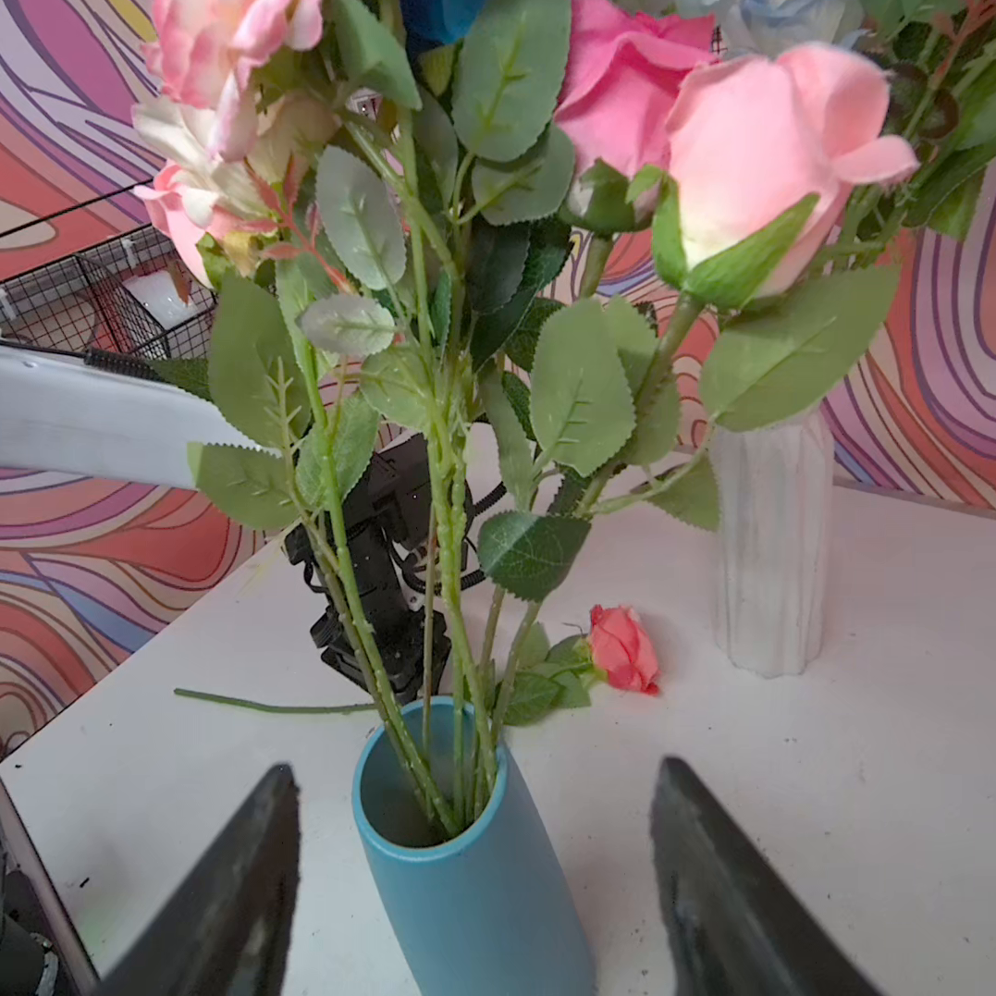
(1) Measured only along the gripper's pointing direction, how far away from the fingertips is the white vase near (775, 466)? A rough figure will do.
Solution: The forward distance from the fingertips along the gripper's axis to the white vase near (775, 466) is 31 centimeters.
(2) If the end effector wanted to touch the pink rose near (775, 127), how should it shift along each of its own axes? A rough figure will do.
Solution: The hand-frame displacement from the fingertips to the pink rose near (775, 127) is 7 centimeters to the right, 8 centimeters up and 9 centimeters forward.
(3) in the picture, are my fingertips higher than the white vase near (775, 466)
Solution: No.
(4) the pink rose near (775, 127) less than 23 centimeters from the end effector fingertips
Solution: Yes
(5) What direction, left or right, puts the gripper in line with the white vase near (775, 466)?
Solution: In the photo, the white vase near (775, 466) is found to the right of the gripper.
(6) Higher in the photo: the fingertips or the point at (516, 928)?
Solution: In the photo, the fingertips appear higher than the point at (516, 928).
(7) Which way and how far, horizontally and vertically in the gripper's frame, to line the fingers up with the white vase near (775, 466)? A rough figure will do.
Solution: The in-plane displacement from the gripper axis to the white vase near (775, 466) amounts to 20 centimeters to the right and 12 centimeters down.
